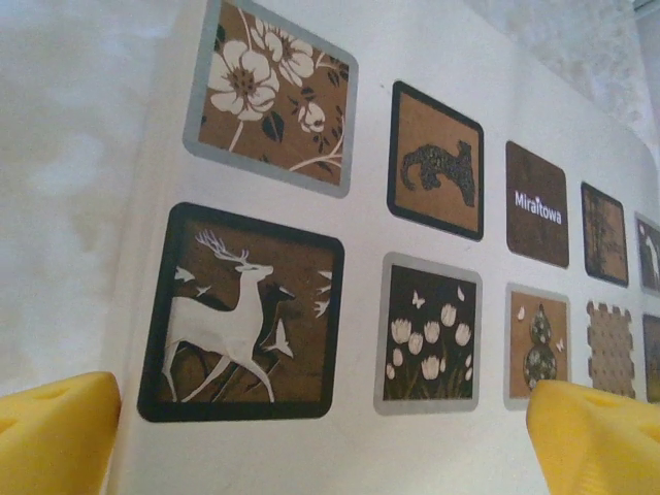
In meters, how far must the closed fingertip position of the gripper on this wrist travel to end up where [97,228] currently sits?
0.101

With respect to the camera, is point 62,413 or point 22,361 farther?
point 22,361

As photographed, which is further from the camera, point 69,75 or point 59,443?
point 69,75

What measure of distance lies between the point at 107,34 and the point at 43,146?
5.0 cm

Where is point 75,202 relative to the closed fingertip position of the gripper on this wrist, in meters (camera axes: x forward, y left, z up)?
(0.044, 0.085, 0.051)

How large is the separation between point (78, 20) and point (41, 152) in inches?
2.04

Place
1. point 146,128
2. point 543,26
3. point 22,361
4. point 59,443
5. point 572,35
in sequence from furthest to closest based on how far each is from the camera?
point 572,35 > point 543,26 > point 146,128 > point 22,361 > point 59,443

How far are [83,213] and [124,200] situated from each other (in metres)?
0.014

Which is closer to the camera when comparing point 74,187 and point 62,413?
point 62,413

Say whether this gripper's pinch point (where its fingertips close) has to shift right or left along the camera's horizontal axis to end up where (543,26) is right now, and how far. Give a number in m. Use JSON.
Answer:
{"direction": "right", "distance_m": 0.191}

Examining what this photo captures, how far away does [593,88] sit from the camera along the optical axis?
39.2 centimetres

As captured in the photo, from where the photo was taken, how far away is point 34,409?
7.3cm

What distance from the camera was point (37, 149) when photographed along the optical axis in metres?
0.133

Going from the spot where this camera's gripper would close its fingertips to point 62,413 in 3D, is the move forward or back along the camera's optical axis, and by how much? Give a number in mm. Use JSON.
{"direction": "back", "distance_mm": 20}

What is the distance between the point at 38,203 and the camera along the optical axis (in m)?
0.132

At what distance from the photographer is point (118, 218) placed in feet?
0.474

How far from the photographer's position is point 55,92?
0.138 meters

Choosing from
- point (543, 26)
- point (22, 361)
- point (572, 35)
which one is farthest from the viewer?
point (572, 35)

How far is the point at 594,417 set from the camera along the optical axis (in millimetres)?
73

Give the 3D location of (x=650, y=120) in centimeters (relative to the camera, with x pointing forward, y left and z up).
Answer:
(47.3, -38.6, 15.4)

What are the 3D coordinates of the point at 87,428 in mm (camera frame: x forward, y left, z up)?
(81, 47, -36)

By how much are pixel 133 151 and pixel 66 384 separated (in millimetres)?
93

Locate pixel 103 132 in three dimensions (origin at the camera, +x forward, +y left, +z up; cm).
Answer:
(14.5, 7.9, 4.3)

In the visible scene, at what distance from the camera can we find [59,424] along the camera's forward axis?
73mm

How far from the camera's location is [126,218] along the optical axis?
146 mm
